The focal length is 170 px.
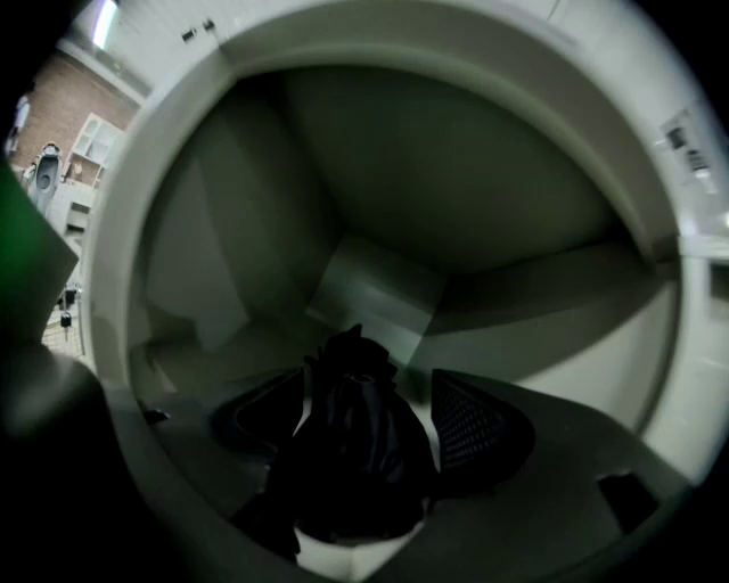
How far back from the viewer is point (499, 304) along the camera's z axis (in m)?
0.173

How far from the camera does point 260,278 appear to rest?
0.178m

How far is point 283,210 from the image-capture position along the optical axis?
160mm

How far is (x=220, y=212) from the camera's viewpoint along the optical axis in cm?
9.6

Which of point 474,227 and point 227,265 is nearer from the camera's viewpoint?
point 227,265

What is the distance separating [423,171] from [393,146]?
2.9 cm

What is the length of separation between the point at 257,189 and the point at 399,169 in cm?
11.6

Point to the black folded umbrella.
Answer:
[353, 445]

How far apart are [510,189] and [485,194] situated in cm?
2.0

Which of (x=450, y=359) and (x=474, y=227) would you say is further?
(x=450, y=359)

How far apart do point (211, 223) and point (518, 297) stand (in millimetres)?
279

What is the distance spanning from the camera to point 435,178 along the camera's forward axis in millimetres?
111

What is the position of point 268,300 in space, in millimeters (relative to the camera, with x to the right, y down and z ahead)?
(-128, 15, 210)

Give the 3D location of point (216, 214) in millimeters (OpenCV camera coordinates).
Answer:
(-105, -53, 94)

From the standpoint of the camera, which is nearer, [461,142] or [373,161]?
[461,142]

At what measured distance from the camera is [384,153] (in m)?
0.106

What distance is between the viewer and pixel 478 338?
0.603 feet

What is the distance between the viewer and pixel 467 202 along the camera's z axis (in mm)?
121
